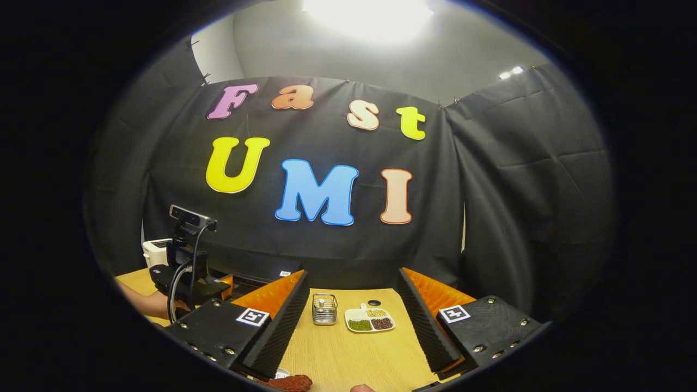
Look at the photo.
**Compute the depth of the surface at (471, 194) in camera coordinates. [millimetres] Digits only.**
734

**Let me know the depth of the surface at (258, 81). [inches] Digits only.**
29.9

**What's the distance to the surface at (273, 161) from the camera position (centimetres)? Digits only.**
72.4

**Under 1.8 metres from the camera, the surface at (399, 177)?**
Yes.

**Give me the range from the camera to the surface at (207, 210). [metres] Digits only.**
0.628

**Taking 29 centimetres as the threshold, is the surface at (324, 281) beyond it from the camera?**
Yes.

